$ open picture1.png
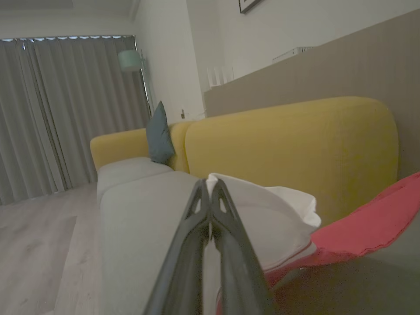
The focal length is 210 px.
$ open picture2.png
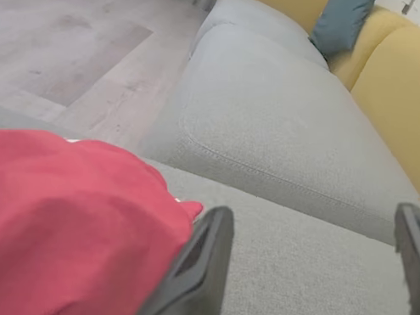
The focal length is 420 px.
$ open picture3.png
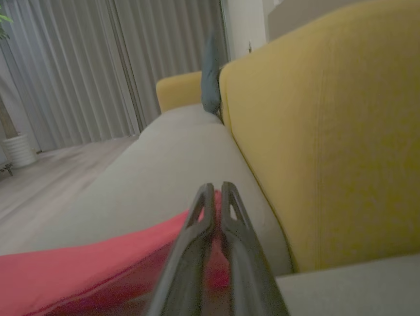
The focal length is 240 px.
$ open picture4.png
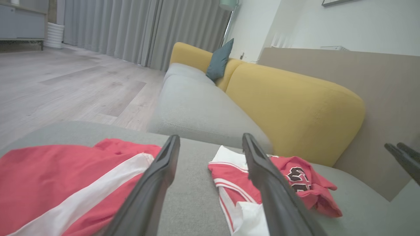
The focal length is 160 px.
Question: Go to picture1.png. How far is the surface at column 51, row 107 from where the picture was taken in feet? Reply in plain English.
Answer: In camera coordinates, the surface at column 51, row 107 has a depth of 9.6 feet.

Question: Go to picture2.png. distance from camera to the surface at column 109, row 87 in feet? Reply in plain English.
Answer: The range from the camera to the surface at column 109, row 87 is 5.1 feet.

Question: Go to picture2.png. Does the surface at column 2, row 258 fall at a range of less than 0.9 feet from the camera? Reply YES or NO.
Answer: YES

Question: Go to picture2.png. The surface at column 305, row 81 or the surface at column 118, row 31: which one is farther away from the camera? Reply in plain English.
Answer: Of the pair the surface at column 305, row 81 and the surface at column 118, row 31, the one farther out is the surface at column 118, row 31.

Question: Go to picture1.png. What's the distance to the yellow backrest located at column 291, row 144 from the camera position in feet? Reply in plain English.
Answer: The yellow backrest located at column 291, row 144 appears at a camera distance of 2.2 feet.

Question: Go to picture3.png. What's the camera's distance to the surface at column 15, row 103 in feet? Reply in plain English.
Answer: The surface at column 15, row 103 appears at a camera distance of 10.8 feet.

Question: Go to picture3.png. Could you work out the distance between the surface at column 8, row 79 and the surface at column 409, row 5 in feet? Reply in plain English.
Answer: The direct distance between the surface at column 8, row 79 and the surface at column 409, row 5 works out to 14.1 feet.

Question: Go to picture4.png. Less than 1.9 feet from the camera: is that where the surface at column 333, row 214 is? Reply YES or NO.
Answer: YES

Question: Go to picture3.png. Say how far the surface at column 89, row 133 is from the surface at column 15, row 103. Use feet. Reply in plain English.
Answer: Going straight from the surface at column 89, row 133 to the surface at column 15, row 103 covers 3.3 feet.

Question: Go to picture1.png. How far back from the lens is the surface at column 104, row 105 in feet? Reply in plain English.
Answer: The camera depth at the surface at column 104, row 105 is 10.6 feet.

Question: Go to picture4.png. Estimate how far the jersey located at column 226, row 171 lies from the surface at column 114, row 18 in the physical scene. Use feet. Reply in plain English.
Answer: Taking depth into account, the surface at column 114, row 18 and the jersey located at column 226, row 171 are 12.7 feet apart.

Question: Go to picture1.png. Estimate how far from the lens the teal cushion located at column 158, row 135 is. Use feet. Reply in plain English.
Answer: The camera sees the teal cushion located at column 158, row 135 at a depth of 5.7 feet.

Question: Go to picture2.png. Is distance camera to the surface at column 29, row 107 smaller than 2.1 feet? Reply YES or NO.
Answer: NO

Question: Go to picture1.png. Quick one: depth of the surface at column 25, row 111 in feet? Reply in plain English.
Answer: The distance from the camera to the surface at column 25, row 111 is 9.1 feet.

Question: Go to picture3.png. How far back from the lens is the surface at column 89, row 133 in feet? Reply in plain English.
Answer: From the lens, the surface at column 89, row 133 is about 11.8 feet away.

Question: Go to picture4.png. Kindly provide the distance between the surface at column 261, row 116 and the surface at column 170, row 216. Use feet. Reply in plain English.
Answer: Going straight from the surface at column 261, row 116 to the surface at column 170, row 216 covers 2.8 feet.

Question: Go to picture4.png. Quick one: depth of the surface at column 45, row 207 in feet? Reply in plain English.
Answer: The image puts the surface at column 45, row 207 at a depth of 0.6 feet.

